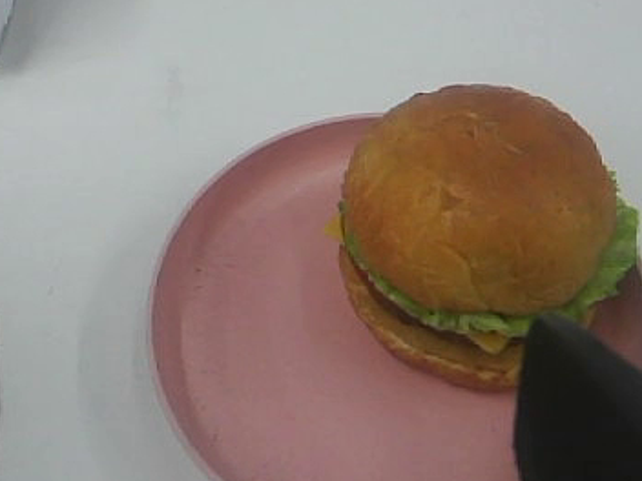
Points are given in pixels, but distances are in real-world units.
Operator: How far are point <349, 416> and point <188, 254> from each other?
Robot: 100 millimeters.
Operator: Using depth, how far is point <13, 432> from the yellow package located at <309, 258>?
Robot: This image doesn't seem to have a yellow package in it.
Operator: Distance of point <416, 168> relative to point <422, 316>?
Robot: 55 millimeters.
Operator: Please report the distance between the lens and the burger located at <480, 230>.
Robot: 320 millimeters.
